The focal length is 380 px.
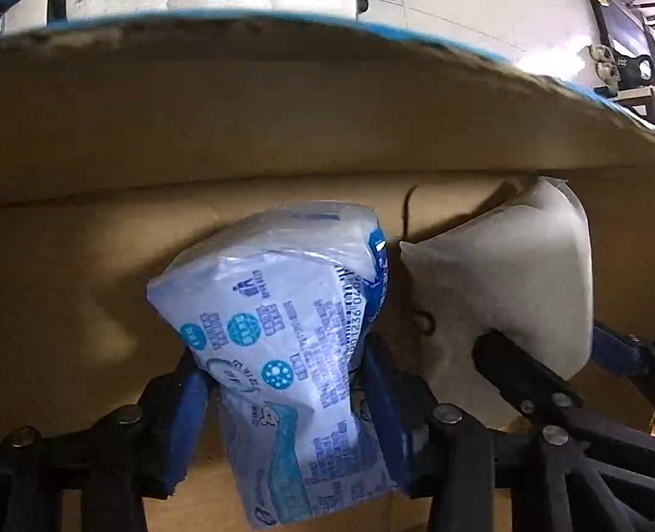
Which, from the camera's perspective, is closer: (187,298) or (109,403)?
(187,298)

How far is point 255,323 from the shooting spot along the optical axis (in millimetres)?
91

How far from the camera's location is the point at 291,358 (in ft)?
0.304

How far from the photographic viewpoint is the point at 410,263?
0.490 feet

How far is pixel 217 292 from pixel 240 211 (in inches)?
2.15

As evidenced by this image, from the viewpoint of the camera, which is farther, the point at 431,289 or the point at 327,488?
the point at 431,289

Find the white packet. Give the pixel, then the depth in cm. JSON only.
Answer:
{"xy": [515, 280], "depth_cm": 13.3}

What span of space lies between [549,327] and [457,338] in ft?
0.137

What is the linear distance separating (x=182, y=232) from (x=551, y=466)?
5.22 inches

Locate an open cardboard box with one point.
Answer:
[221, 121]

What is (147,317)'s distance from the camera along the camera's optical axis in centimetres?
12.9

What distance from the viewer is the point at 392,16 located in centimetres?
103.5

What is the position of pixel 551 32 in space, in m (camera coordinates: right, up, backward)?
(1.187, 1.128, -1.378)

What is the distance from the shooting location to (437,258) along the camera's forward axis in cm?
13.9

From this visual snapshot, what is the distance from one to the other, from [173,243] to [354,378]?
0.079 metres

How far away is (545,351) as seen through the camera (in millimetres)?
140

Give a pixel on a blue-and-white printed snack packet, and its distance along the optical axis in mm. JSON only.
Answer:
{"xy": [282, 347], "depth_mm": 92}

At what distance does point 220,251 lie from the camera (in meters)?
0.091

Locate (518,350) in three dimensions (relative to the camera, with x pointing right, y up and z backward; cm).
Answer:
(7.3, -3.3, -12.7)

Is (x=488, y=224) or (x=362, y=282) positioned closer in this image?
(x=362, y=282)
